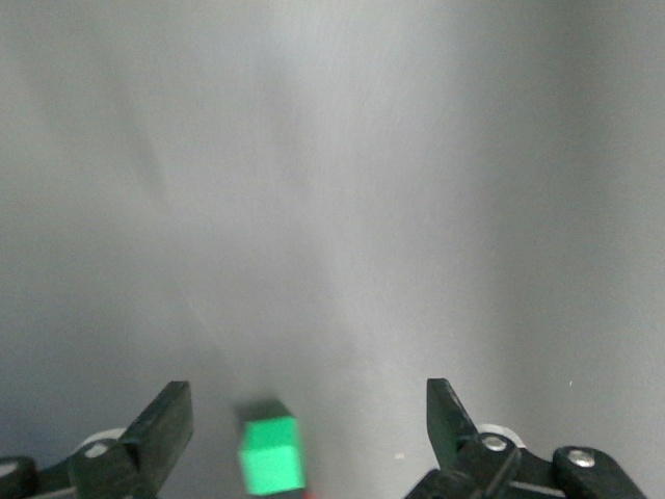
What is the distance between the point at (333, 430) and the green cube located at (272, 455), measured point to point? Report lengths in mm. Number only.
51
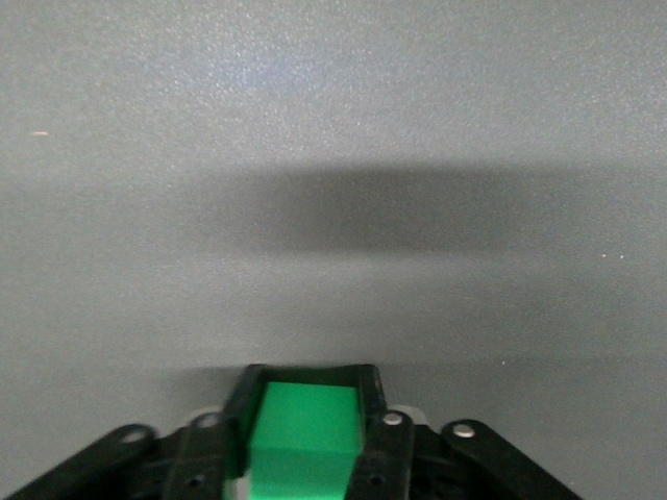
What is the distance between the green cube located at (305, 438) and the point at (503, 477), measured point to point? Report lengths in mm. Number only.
60
